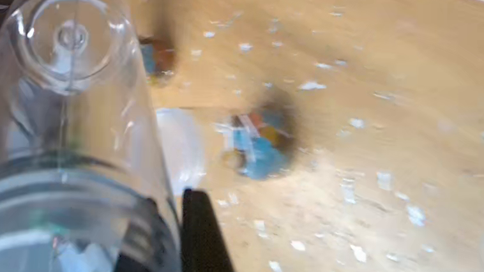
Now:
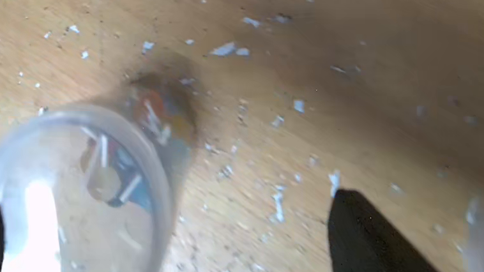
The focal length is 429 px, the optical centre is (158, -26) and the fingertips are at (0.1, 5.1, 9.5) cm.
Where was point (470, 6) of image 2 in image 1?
[480, 41]
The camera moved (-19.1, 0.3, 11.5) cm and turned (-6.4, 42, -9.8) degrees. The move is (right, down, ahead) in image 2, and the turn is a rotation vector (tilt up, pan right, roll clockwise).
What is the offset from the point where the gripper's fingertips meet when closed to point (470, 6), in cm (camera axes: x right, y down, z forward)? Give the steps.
In image 1: (480, 41)
Lens distortion: small
Corrected for the turn = (480, 41) rotated by (6.4, -42, 9.8) degrees = (111, 1)
Disparity in x = 111 - 470 = -359 px
Pixels from centre = 111 - 158 = -47 px
Depth = (focal length * move right - pixels from centre * move ahead) / disparity = (429 * (-19.1) - (-47) * 11.5) / (-359) = (-8193.9 - (-540.5)) / (-359) = -7653.4 / (-359) = 21.3 cm
Right of the camera ~ 15.4 cm
Down from the camera ~ 1.4 cm
From the fingertips = (right, down, depth) - fingertips = (15.4, 1.4, 21.3) - (0.1, 5.1, 9.5) = (15.3, -3.7, 11.8) cm
Would the fingertips close on that exact spot? no
